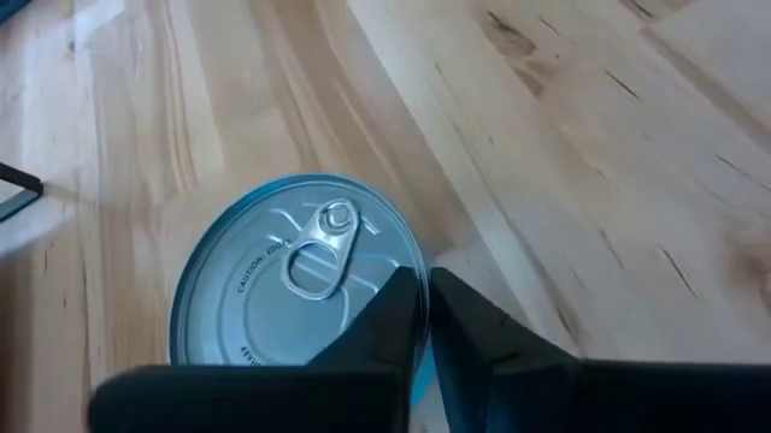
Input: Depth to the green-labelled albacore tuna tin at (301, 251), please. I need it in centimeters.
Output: 12.3
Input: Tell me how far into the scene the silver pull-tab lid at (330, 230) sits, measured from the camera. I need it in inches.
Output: 4.8
